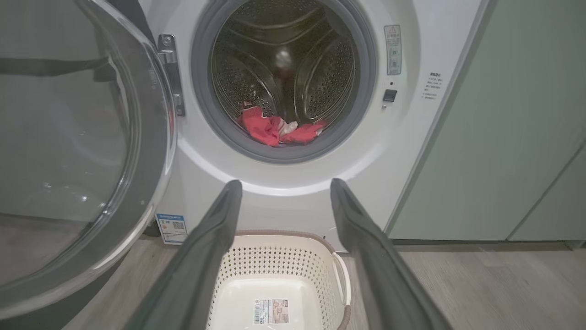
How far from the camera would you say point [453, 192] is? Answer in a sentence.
The camera is separated from point [453, 192] by 58.3 cm.
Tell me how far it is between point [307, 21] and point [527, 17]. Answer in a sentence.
The distance of point [307, 21] from point [527, 17] is about 38.9 cm.
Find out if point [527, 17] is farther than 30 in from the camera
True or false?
false
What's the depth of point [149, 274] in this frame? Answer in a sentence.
From where the picture was taken, point [149, 274] is about 60.0 cm away.
